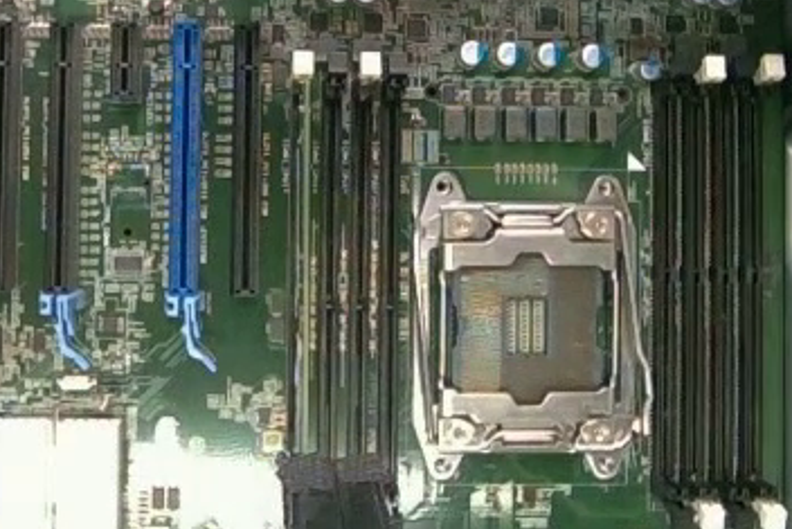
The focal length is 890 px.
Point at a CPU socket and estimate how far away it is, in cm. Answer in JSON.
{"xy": [527, 354], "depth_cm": 30.5}
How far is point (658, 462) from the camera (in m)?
0.303
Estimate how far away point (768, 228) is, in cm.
31.1
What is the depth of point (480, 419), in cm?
30.0
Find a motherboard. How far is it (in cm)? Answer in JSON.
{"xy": [237, 187], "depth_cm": 30.5}
